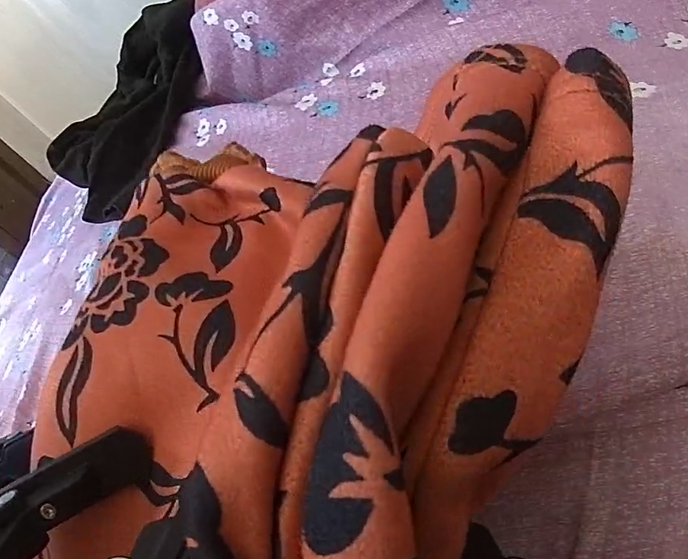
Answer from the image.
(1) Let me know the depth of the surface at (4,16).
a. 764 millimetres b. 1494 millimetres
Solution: a.
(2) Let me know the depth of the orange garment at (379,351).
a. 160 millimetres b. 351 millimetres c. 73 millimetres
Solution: c.
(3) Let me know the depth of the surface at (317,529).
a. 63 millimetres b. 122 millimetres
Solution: a.
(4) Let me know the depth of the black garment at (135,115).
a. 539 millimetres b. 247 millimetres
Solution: a.
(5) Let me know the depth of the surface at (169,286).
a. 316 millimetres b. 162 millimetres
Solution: b.
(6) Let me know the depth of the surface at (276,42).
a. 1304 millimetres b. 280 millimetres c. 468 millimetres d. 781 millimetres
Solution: c.
